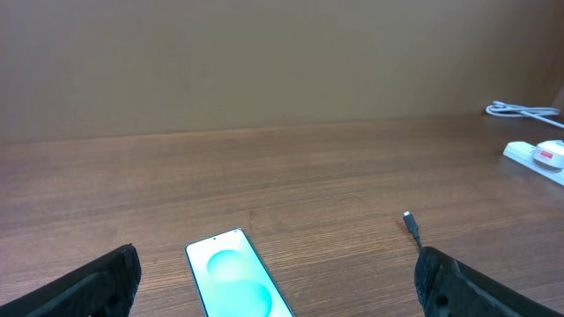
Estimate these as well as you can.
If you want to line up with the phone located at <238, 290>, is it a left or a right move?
left
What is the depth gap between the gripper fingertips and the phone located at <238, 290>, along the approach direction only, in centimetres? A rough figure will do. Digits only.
12
